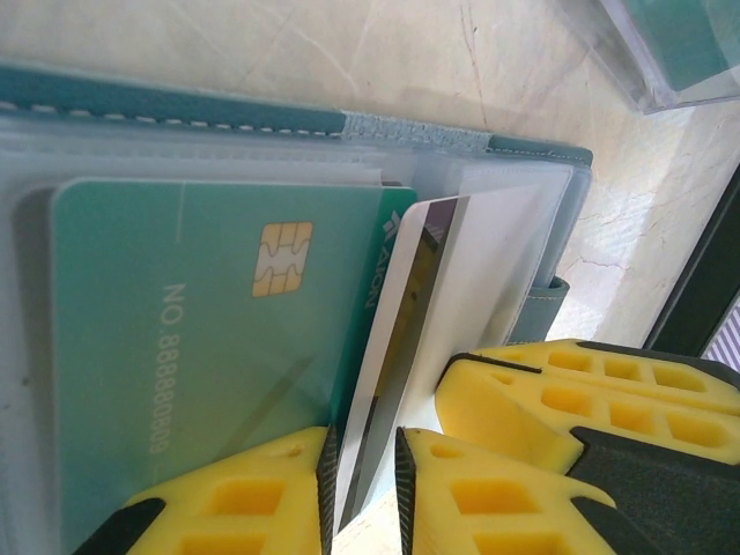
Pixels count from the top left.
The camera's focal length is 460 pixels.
Which side would I find the teal-green card seen at (x=214, y=303) on relative to my fingers, left or right?
Options: right | left
left
Give the depth of the teal-green card seen at (x=214, y=303) relative to the camera.
Options: 0.06 m | 0.12 m
0.06 m
In the camera on the hand, the teal-green card seen at (x=214, y=303) is how much up or down from the gripper center line?
Options: 0.04 m up | 0.04 m down
0.04 m up
